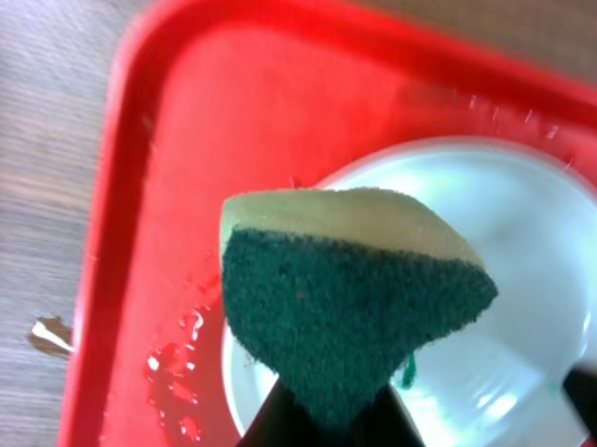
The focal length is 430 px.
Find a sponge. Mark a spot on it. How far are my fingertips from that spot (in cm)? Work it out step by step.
Where the fingertips would meet: pixel (331, 374), depth ≈ 9.5 cm
Sponge: pixel (355, 279), depth ≈ 6.6 cm
Ahead = object depth - fingertip depth = 6.6 - 9.5 = -2.9 cm
Right of the fingertips ≈ 0.4 cm
Down from the fingertips ≈ -2.5 cm
Straight-line distance = sqrt(ahead^2 + right^2 + down^2) = sqrt((-2.9)^2 + 0.4^2 + (-2.5)^2) = 3.8 cm
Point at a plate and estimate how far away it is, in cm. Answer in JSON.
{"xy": [485, 400], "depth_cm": 21.6}
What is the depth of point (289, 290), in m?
0.07
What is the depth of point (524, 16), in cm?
17.7
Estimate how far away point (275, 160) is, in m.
0.18
